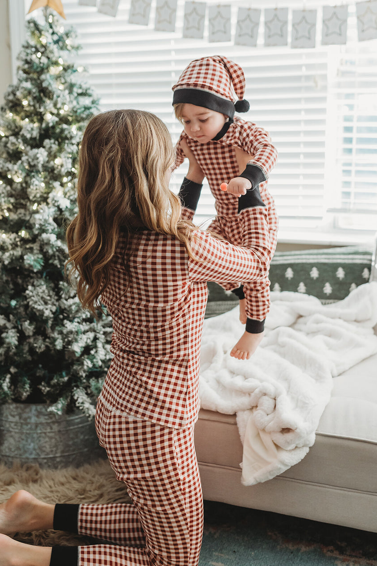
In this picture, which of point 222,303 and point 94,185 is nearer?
point 94,185

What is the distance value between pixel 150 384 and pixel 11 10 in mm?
2169

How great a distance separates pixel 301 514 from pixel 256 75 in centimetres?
179

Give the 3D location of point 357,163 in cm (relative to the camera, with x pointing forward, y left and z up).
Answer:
(247, -73, 52)

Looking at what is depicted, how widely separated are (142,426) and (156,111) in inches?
68.2

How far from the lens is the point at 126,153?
123cm

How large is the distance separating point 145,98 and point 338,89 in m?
0.90

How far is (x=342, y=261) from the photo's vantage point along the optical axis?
235 centimetres

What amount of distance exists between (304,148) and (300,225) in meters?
0.34

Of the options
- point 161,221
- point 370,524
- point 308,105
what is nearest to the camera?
point 161,221

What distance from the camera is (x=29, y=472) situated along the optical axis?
2.14 m

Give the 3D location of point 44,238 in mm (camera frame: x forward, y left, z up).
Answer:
(2007, 506, 155)

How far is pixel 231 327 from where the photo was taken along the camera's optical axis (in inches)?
85.2

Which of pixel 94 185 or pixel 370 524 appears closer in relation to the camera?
pixel 94 185

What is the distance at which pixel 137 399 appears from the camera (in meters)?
1.45

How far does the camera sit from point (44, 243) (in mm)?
2041

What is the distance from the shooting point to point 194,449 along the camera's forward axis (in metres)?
1.57

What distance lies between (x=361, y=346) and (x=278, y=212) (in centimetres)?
80

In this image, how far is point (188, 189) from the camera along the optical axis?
1.53 metres

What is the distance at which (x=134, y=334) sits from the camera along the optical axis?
4.74ft

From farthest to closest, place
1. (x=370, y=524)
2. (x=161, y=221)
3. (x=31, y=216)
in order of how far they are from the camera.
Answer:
(x=31, y=216), (x=370, y=524), (x=161, y=221)

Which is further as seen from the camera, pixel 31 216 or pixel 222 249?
pixel 31 216

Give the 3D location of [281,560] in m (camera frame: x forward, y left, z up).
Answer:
(1.74, -0.28, -0.82)
